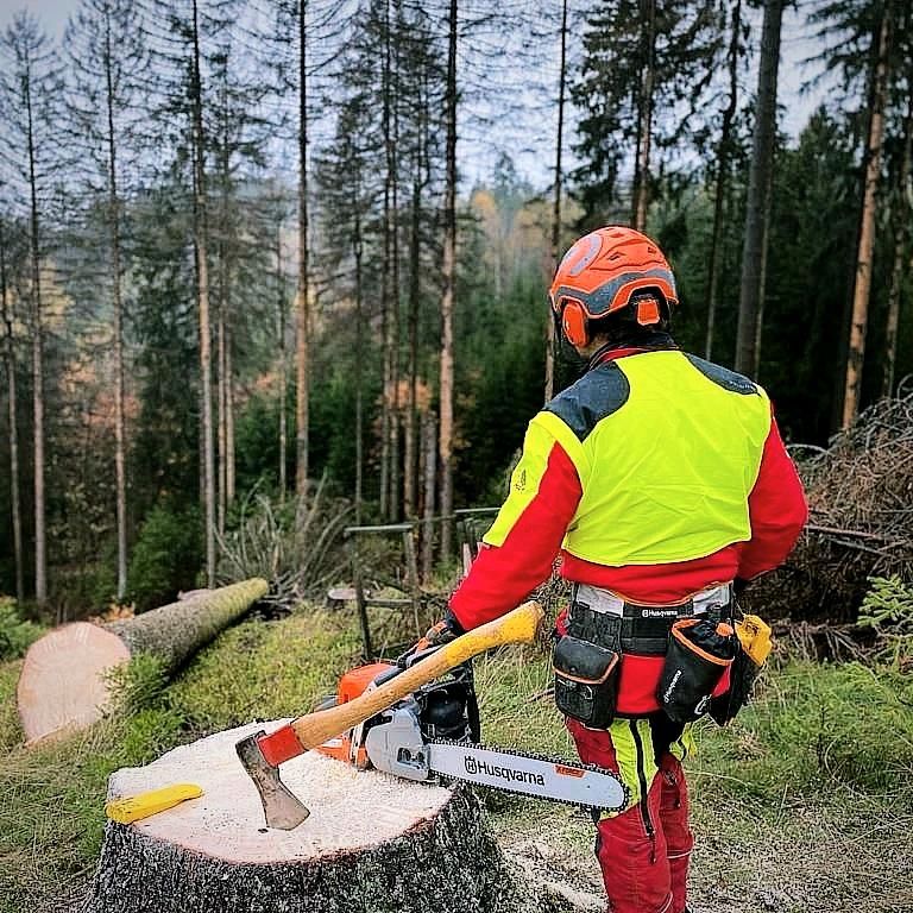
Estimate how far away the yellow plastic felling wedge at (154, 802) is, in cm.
244.1
